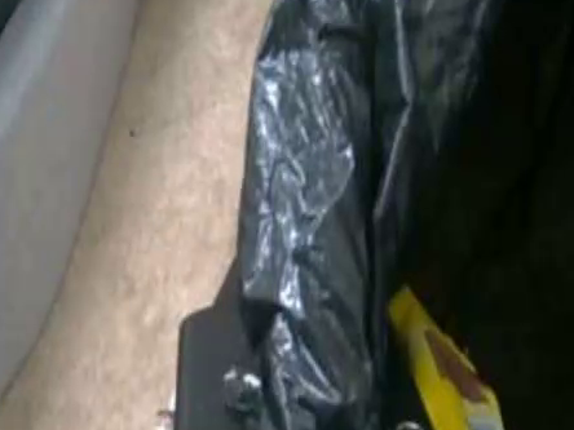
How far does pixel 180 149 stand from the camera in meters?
0.725

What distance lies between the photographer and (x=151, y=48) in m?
0.845

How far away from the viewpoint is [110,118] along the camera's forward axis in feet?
2.496

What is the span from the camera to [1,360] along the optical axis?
0.540 m

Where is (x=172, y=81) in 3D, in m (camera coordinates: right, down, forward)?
(-0.145, -0.125, 0.800)

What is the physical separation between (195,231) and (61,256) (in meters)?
0.137

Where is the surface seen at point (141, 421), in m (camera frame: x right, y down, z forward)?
(-0.126, 0.135, 0.530)

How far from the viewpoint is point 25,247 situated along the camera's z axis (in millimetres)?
544

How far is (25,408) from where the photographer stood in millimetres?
542

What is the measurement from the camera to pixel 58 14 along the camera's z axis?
597 mm

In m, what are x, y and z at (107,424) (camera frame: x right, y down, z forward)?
(-0.156, 0.137, 0.530)

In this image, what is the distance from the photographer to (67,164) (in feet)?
2.029

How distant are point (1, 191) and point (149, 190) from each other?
202mm

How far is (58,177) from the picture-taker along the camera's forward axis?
600 mm
